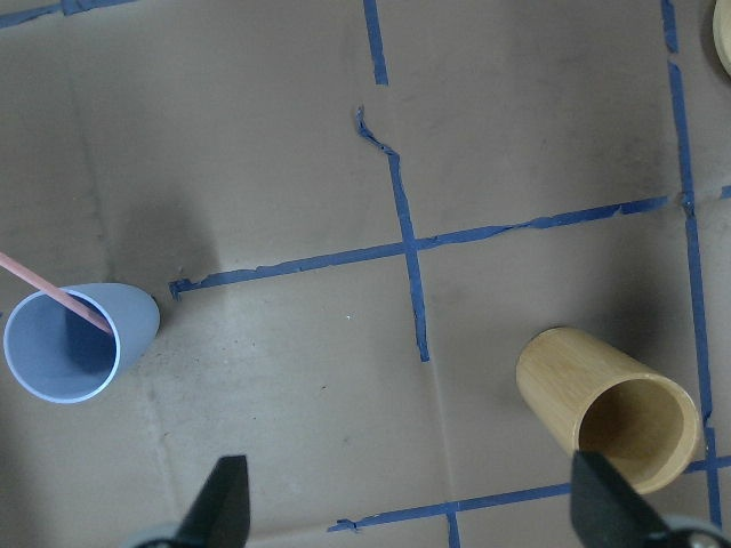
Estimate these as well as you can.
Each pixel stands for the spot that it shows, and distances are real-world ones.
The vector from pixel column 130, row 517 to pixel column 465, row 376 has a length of 32.9cm.
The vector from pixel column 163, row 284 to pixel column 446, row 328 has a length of 24.4cm.
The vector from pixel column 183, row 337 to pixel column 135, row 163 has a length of 15.2cm.
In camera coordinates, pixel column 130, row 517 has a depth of 47.7cm.
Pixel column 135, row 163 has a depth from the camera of 43.8cm.
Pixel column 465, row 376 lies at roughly 46.0cm from the camera.
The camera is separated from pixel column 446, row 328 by 45.5cm.
